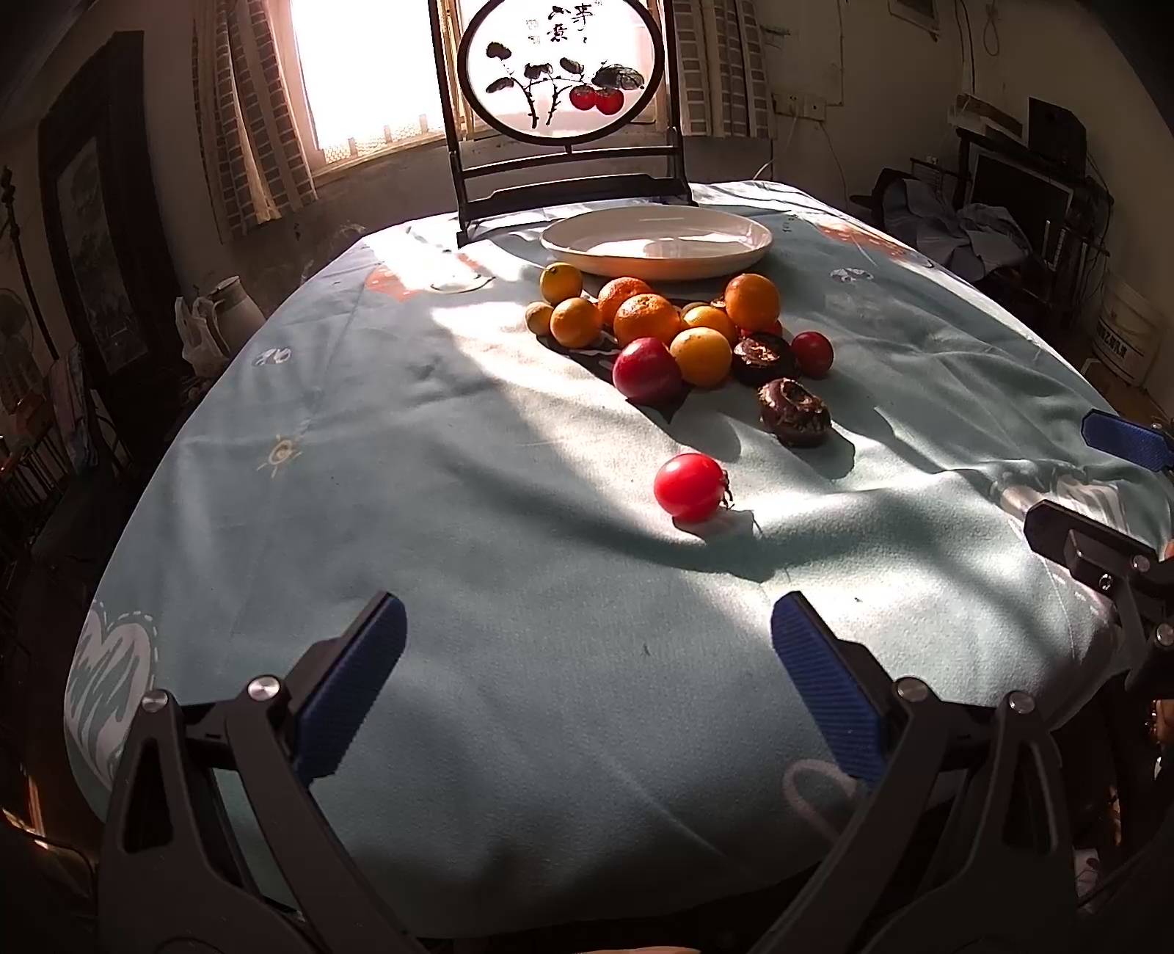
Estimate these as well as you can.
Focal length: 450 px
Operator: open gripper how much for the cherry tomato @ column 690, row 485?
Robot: 3.1 cm.
